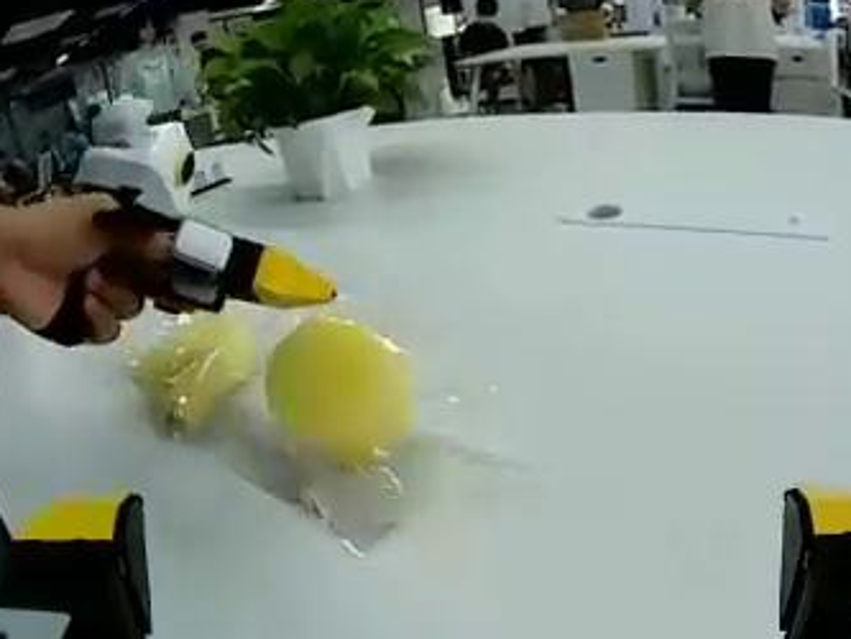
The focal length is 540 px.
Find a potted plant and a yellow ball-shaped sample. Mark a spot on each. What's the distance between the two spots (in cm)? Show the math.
Potted plant: at (302, 75), depth ≈ 64.9 cm
Yellow ball-shaped sample: at (338, 382), depth ≈ 27.5 cm
Gap in the image plane ≈ 33.9 cm
Depth gap = 64.9 − 27.5 = 37.4 cm
Straight-line distance = √(gap in the image plane² + depth gap²) = √(33.9² + 37.4²) = 50.5 cm
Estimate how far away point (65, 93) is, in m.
4.919
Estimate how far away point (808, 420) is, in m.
0.256
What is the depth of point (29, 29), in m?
4.247
